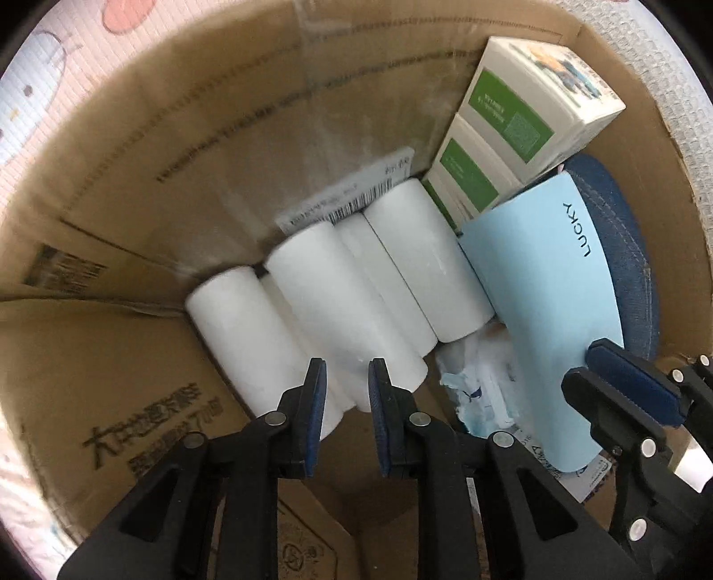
From where the camera stands, is the spot at pixel (522,160) or the spot at pixel (256,100) closer?
A) the spot at pixel (522,160) B) the spot at pixel (256,100)
B) the spot at pixel (256,100)

Tell me the distance from the viewpoint to the spot at pixel (166,207).
A) 13 centimeters B) 8 centimeters
B) 8 centimeters

How far away does the spot at pixel (271,193) sit from the point where this was shot?
A) 26 centimeters B) 12 centimeters
B) 12 centimeters

How far back from the lens is the spot at pixel (238,175)?
A) 16 centimeters B) 6 centimeters C) 9 centimeters D) 3 centimeters
C) 9 centimeters

Where along the depth axis is the spot at pixel (423,86), counting from the camera?
A) 10 centimeters B) 6 centimeters
A) 10 centimeters

Calculate the distance from the spot at pixel (256,100) to the spot at pixel (423,86).
A) 8 centimeters B) 4 centimeters
A) 8 centimeters

How far is the spot at pixel (166,207) away from the spot at pixel (238,175)?
A) 3 centimeters B) 7 centimeters
A) 3 centimeters

What's the distance to the spot at pixel (552,134) from the camera position?
A) 66 centimeters B) 8 centimeters C) 33 centimeters D) 16 centimeters
B) 8 centimeters

